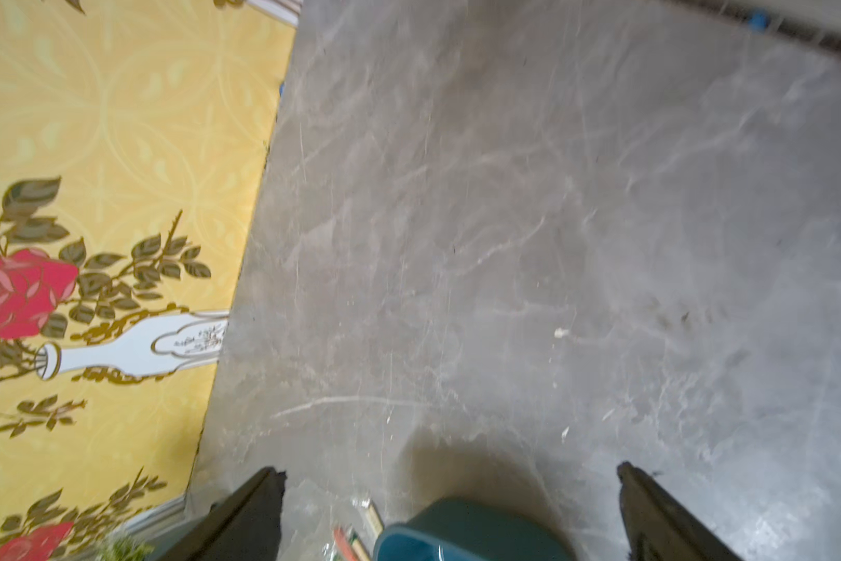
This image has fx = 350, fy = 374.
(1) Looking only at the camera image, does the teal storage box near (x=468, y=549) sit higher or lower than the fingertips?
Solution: lower
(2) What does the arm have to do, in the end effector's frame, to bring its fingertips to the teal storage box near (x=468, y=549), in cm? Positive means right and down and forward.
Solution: (+1.9, +16.1, +7.2)
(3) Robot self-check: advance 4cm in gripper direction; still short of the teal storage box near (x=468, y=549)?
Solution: yes
